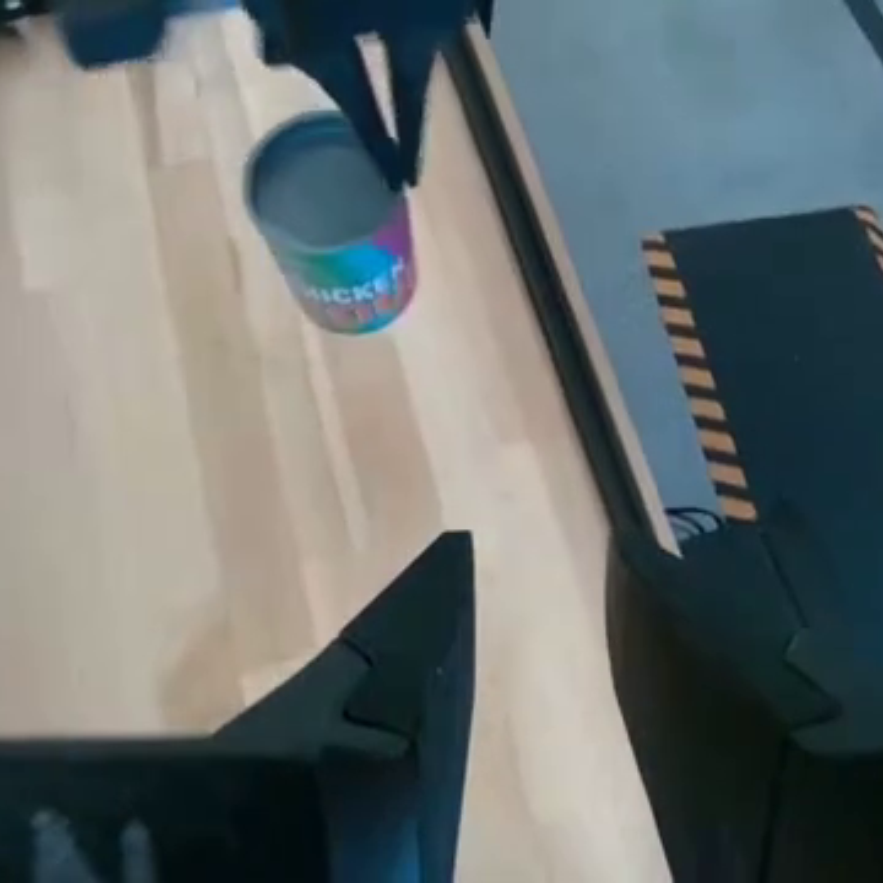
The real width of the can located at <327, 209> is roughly 0.055 m.
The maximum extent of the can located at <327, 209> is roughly 0.095 m.
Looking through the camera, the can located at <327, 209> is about 0.319 m away.
